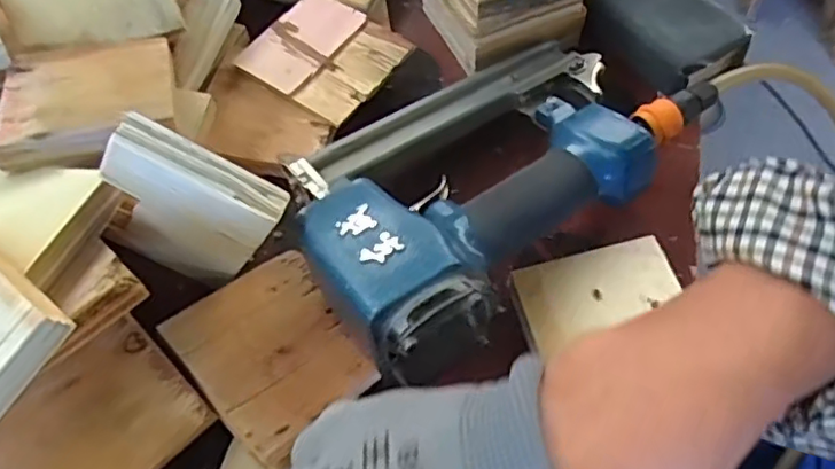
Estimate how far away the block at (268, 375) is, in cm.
35.1
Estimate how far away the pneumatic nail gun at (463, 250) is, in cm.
39.6
